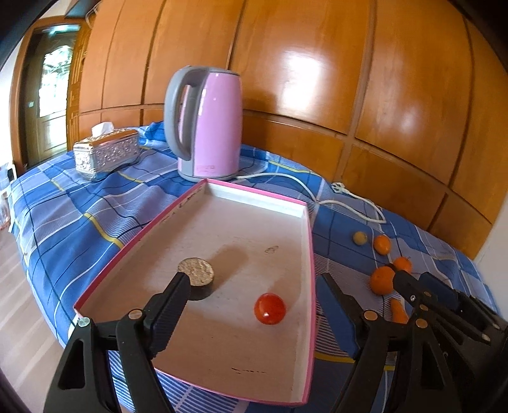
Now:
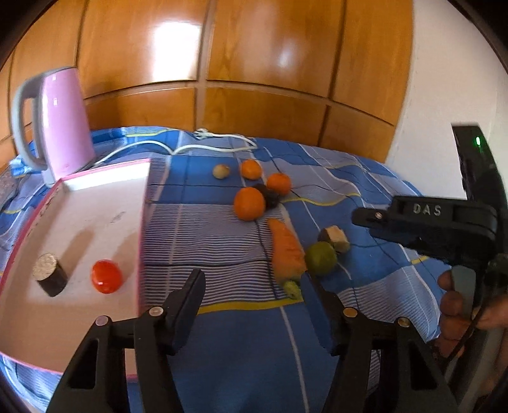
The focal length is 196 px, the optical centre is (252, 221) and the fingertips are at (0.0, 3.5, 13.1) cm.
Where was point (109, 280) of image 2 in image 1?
[276, 315]
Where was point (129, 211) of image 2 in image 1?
[285, 248]
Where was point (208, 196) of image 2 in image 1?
[348, 258]
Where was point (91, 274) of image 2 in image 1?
[257, 302]
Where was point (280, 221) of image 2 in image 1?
[400, 302]
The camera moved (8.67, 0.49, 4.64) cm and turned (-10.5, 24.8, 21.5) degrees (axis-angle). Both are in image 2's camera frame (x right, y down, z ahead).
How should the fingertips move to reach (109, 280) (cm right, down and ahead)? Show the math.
In image 1: (276, 315)
Lens distortion: too large to triangulate
Depth ≈ 11.6 cm
Right of the camera ≈ -11.0 cm
Down from the camera ≈ 4.6 cm
From the fingertips = (right, down, depth) - fingertips = (-11.0, 4.6, 11.6) - (0.0, 3.5, 13.1) = (-11.0, 1.1, -1.5) cm
Between the fingers? no
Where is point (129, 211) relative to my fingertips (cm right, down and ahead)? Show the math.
In image 1: (285, 248)
Lens distortion: too large to triangulate
Depth ≈ 20.8 cm
Right of the camera ≈ -15.2 cm
Down from the camera ≈ -1.2 cm
From the fingertips = (right, down, depth) - fingertips = (-15.2, -1.2, 20.8) - (0.0, 3.5, 13.1) = (-15.2, -4.7, 7.7) cm
Between the fingers? no
